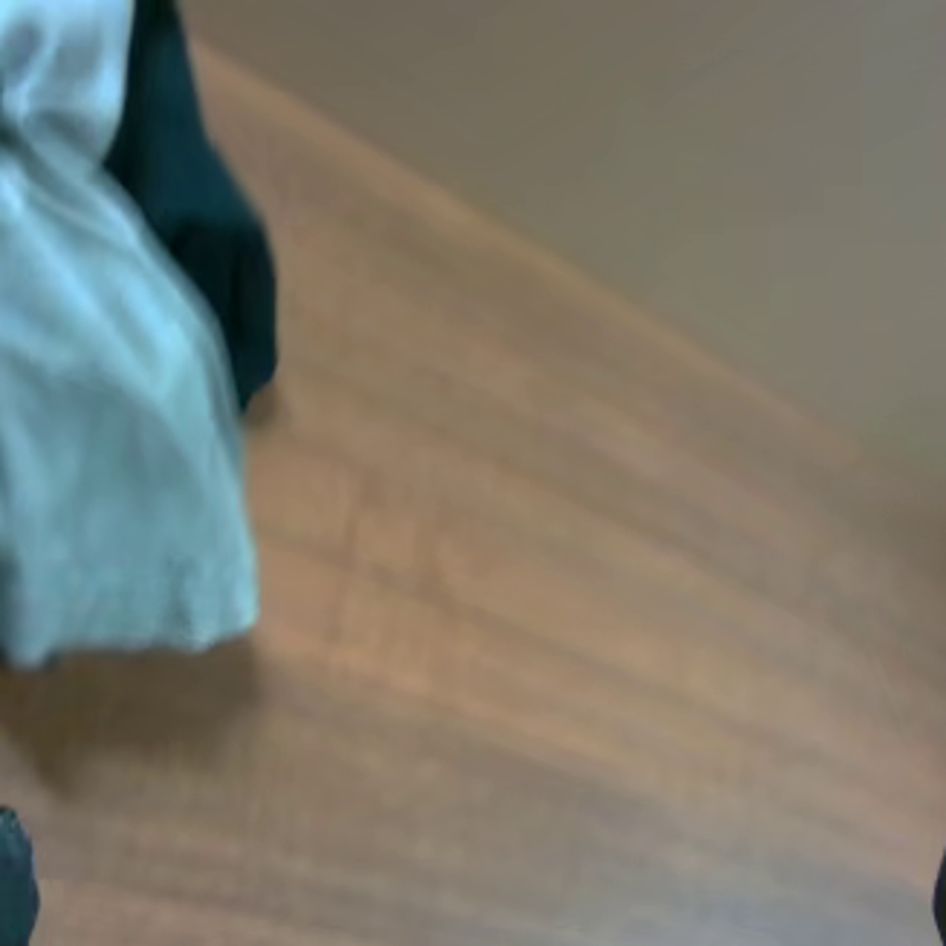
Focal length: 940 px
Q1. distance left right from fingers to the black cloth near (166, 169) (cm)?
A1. left: 10.6

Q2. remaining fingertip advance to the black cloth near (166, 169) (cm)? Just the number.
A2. 25.1

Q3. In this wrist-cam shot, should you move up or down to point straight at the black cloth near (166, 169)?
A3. up

